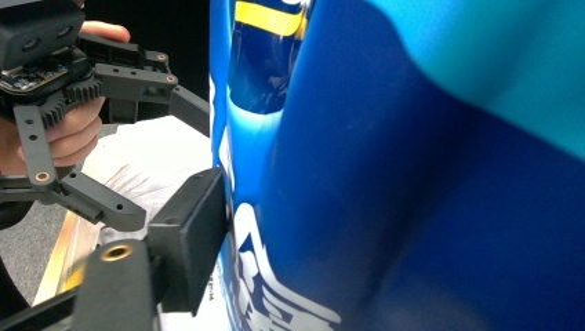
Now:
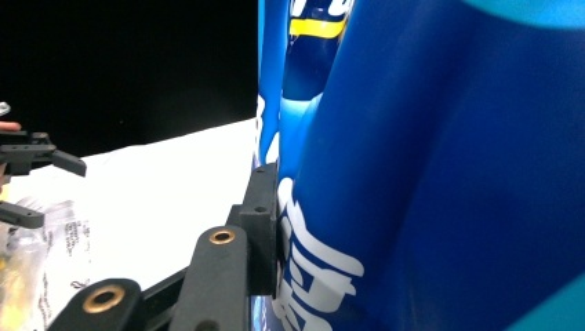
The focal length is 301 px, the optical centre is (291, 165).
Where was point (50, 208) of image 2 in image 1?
[160, 183]
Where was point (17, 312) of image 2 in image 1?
out of view
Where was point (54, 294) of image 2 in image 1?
out of view
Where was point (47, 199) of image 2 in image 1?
[157, 166]
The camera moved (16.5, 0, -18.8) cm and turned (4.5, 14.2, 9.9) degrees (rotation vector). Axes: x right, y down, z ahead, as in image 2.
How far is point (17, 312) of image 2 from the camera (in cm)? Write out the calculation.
Match in image 1: out of view, so can't triangulate
Estimated depth: about 29.8 cm
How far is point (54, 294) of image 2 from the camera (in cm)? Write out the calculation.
Match in image 1: out of view, so can't triangulate
Estimated depth: about 33.0 cm
